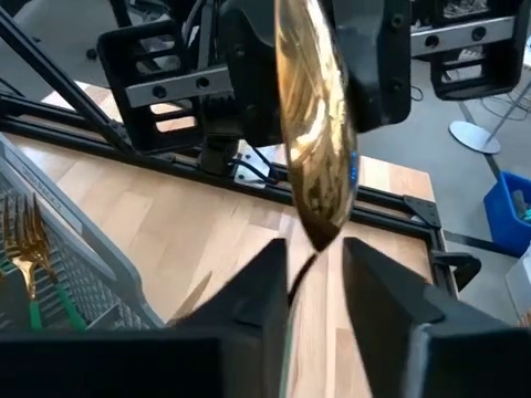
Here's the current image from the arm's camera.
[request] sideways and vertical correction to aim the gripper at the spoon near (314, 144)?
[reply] 0.2 centimetres left, then 3.7 centimetres up
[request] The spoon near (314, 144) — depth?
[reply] 9.0 centimetres
